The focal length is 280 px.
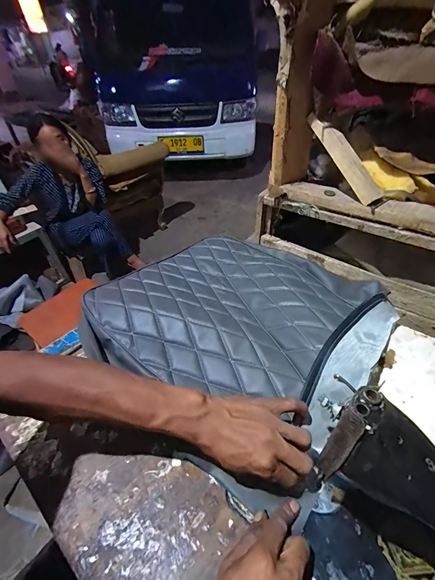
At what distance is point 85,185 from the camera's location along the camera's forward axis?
142.5 centimetres

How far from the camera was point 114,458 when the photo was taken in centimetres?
37.5

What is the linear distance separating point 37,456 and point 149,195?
2.08m

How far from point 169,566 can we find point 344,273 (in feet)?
1.94

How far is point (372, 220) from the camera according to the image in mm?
550

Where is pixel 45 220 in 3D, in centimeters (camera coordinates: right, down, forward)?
(-97.0, -39.0, 154.9)

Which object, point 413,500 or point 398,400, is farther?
point 398,400

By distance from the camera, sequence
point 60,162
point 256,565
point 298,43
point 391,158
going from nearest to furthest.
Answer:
point 256,565 < point 298,43 < point 391,158 < point 60,162

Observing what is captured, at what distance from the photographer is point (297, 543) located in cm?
27.7

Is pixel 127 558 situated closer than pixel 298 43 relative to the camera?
Yes

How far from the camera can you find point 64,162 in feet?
4.10

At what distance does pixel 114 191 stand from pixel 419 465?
196.3cm

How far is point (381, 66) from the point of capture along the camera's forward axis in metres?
0.48

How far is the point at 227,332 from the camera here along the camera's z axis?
0.50 m

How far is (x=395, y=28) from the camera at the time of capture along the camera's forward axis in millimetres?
458

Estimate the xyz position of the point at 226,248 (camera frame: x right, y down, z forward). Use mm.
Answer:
(23, -111, 727)

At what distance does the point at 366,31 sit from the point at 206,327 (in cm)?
58.5

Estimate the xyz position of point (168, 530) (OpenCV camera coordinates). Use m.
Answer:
(-0.056, 0.277, 0.317)

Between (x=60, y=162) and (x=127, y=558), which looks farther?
(x=60, y=162)

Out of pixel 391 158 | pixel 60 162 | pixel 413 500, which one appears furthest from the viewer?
pixel 60 162

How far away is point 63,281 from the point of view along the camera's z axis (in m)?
1.63

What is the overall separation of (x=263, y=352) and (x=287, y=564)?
0.27m

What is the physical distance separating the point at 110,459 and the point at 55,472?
0.07 metres
